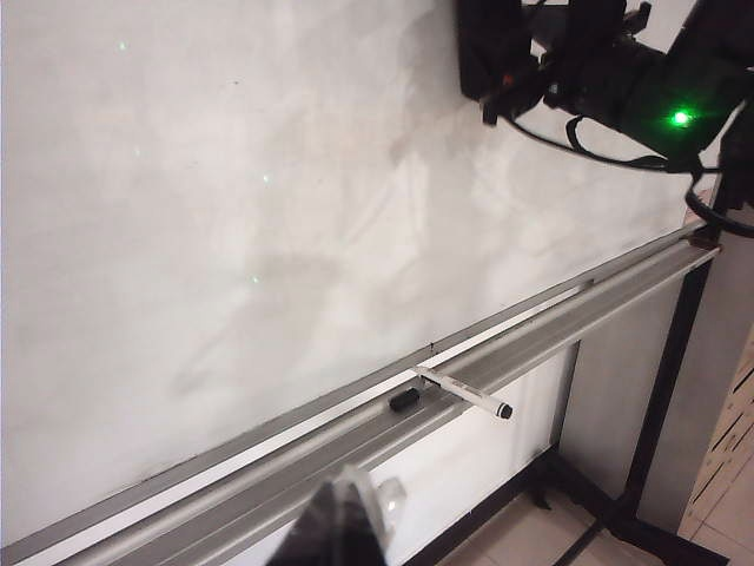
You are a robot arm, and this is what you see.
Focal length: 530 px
Measured left/right from the fingertips, the whiteboard seen at (236, 212) sits 10.3 cm to the left.
For the fingertips to be even with the whiteboard seen at (236, 212), the arm must advance 29.8 cm.
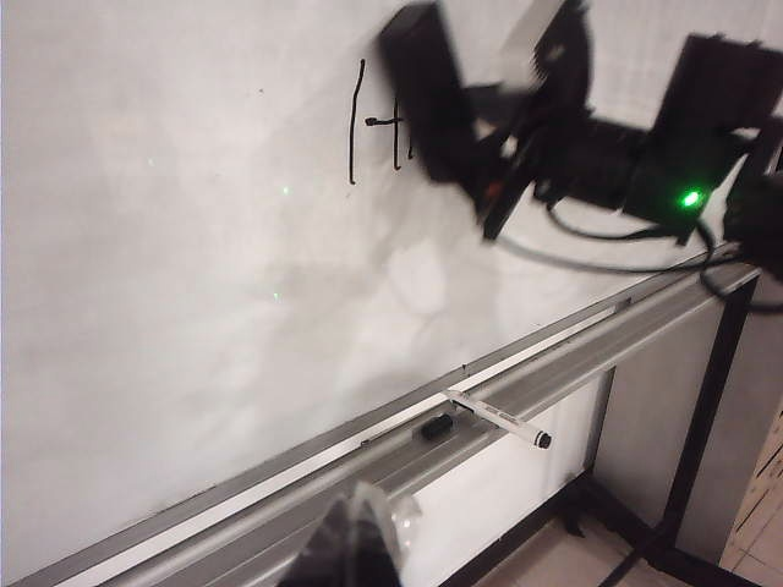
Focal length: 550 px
Measured left/right from the fingertips, the whiteboard seen at (182, 246) sits 12.9 cm to the left.
For the fingertips to be even with the whiteboard seen at (182, 246), the arm must advance 25.1 cm.
